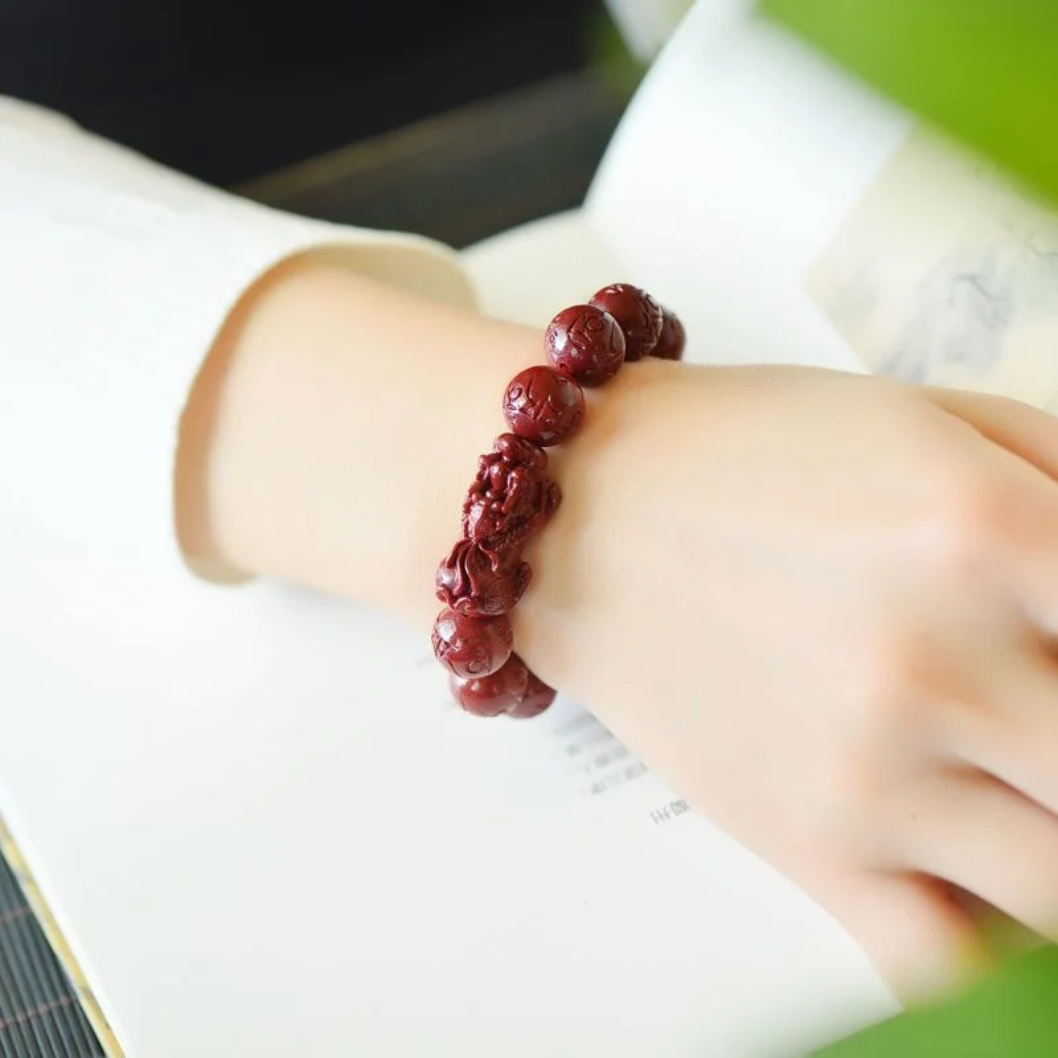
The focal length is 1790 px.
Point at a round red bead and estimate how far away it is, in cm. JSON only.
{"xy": [585, 344], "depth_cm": 29.8}
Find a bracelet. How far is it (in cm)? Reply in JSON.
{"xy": [532, 493], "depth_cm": 29.3}
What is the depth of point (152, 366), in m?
0.343
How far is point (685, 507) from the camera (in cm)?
29.0
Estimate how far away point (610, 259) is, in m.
0.411
